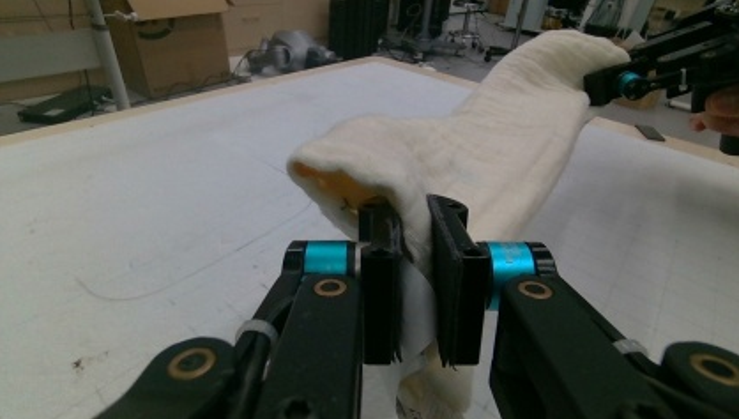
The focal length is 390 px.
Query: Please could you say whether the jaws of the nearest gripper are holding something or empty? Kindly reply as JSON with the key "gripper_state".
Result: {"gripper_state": "holding something"}
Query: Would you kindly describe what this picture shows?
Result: A black gripper holds one end of a cream-coloured fabric item above a white table, while another black gripper holds its far end, with a cardboard box and other equipment in the background.
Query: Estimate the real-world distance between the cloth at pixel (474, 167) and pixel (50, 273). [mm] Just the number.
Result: 224
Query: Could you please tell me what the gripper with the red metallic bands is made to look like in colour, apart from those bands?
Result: Mostly black, but the bands are blue.
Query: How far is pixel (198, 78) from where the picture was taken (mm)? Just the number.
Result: 2306
